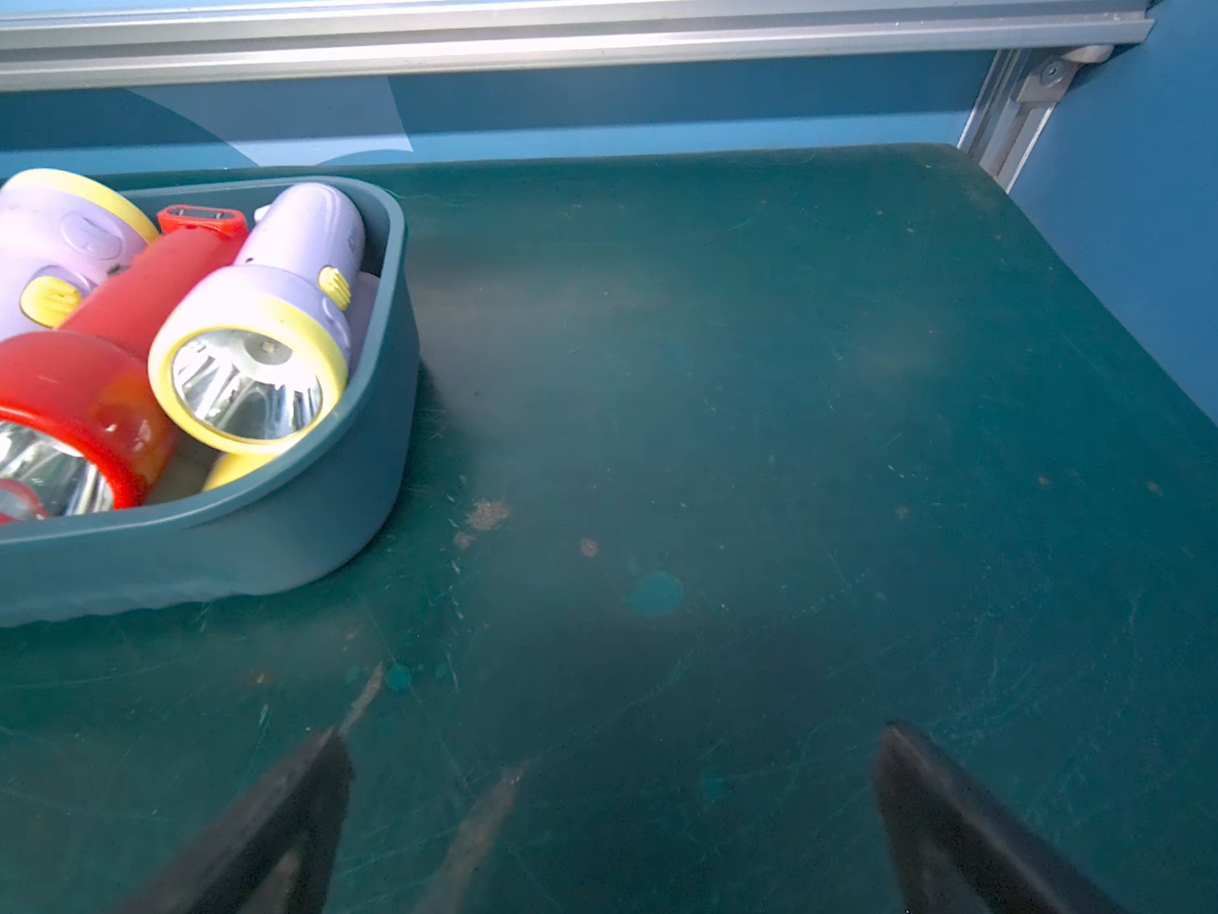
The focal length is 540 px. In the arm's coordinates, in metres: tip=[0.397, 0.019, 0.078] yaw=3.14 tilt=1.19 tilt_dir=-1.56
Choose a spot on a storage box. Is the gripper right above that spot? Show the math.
Storage box: at (323, 537)
Spot straight below the gripper: (597, 850)
Gap right in the picture ≈ -0.087 m
Gap up in the picture ≈ 0.074 m
Picture right, in the arm's axes = (cos(yaw), sin(yaw)) = (cos(3.14), sin(3.14)) = (-1.000, 0.002)
Picture up, in the arm's axes = (-sin(yaw), cos(yaw)) = (-0.002, -1.000)
Move = gap right · picture right + gap up · picture up = -0.087 · (-1.000, 0.002) + 0.074 · (-0.002, -1.000) = (0.087, -0.074) m
Goal = tip + move = (0.397, 0.019) + (0.087, -0.074) = (0.484, -0.055) m
Length of the move = √(0.087² + (-0.074)²) = 0.114 m
Lined up (within 0.02 m)? 0.114 ≥ 0.02, so no
